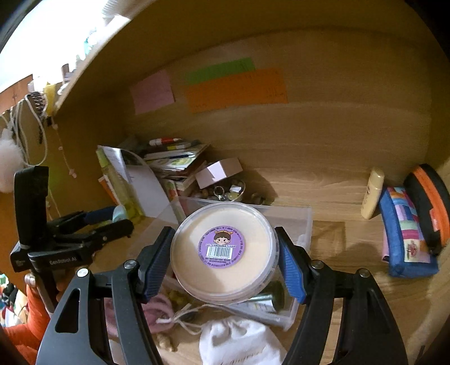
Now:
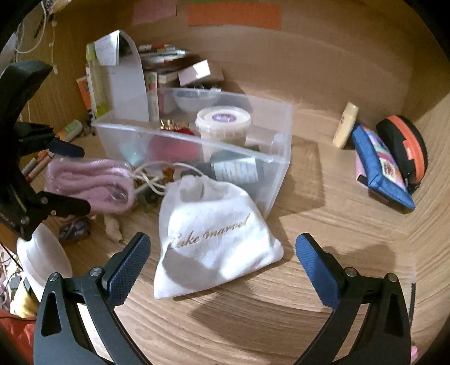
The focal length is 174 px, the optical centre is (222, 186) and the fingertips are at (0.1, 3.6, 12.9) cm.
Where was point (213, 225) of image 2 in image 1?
[237, 356]
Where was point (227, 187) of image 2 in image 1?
[249, 324]
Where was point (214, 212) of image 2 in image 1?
[237, 350]
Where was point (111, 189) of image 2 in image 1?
[155, 313]
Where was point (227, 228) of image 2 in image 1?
[248, 356]
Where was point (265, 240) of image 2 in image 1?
[277, 358]
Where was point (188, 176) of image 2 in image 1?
[217, 322]
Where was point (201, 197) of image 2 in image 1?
[228, 336]
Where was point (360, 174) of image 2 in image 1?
[386, 255]
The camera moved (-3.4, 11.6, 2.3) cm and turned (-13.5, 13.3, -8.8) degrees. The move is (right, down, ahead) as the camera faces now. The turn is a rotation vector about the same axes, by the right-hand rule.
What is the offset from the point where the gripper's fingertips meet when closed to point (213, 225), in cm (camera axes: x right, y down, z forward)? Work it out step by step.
Same point in image 1: (237, 356)
Lens distortion: too large to triangulate
Depth ≈ 12.4 cm
Right of the camera = (x - centre x) · depth / focal length = (213 - 222) · 12.4 / 174 = -0.6 cm
Down from the camera = (y - centre y) · depth / focal length = (225 - 186) · 12.4 / 174 = 2.8 cm
From the fingertips = (right, down, depth) - fingertips = (-0.6, 2.8, 12.4) - (0.1, 3.6, 12.9) = (-0.7, -0.8, -0.5) cm
Is that point where the fingertips would close? yes
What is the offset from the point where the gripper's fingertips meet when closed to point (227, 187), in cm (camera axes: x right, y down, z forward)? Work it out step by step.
Same point in image 1: (249, 324)
Lens distortion: too large to triangulate
Depth ≈ 15.6 cm
Right of the camera = (x - centre x) · depth / focal length = (227 - 222) · 15.6 / 174 = 0.4 cm
Down from the camera = (y - centre y) · depth / focal length = (187 - 186) · 15.6 / 174 = 0.1 cm
From the fingertips = (right, down, depth) - fingertips = (0.4, 0.1, 15.6) - (0.1, 3.6, 12.9) = (0.3, -3.5, 2.7) cm
Is that point where the fingertips would close? no
